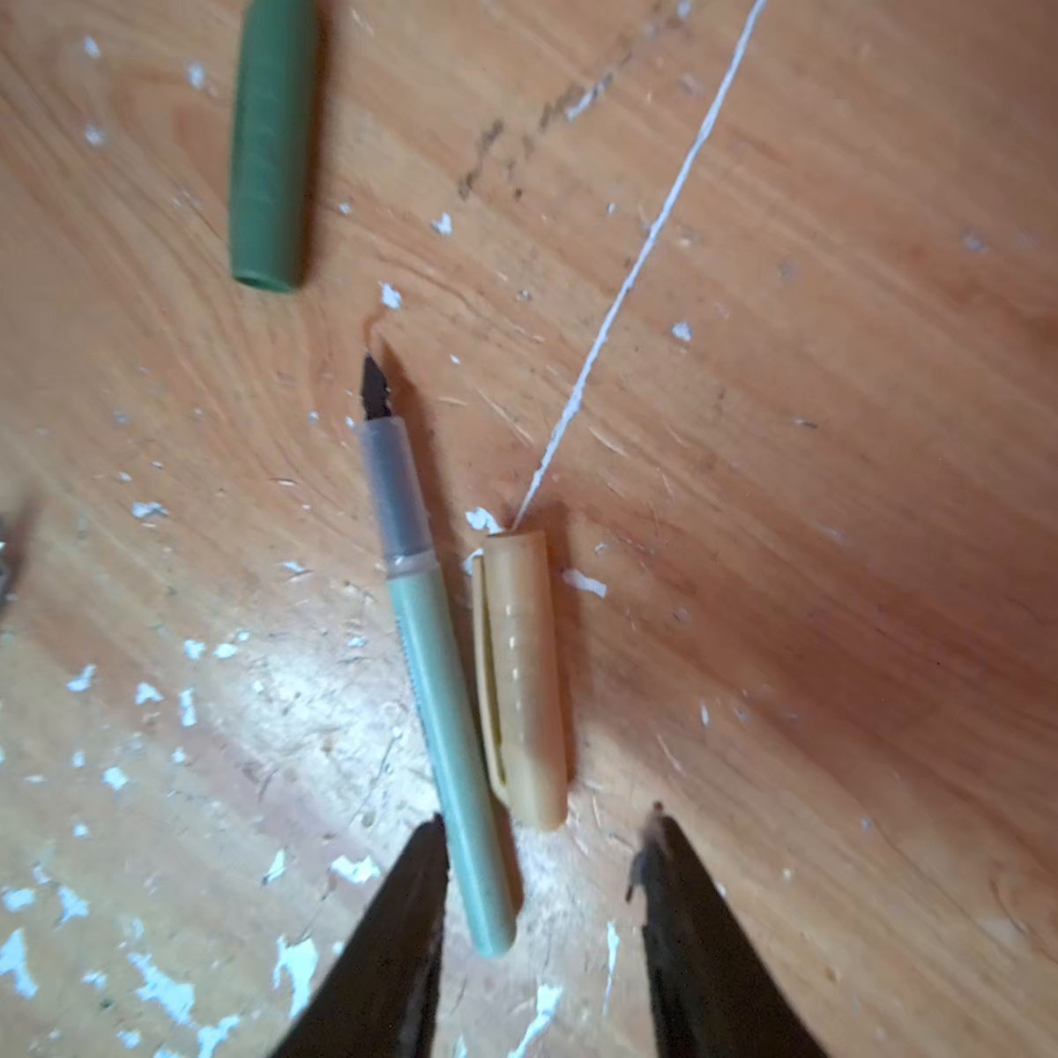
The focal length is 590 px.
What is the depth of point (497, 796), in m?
0.13
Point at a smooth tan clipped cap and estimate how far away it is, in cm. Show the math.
Location: (524, 678)
Endpoints: (502, 532), (539, 830)
Apparent size = √((539 - 502)² + (830 - 532)²) = 300 px
True size ≈ 6.1 cm
Depth = focal length × true size / apparent size = 590 × 6.1 / 300 = 12.0 cm
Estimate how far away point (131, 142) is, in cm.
13.5
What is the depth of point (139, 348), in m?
0.14
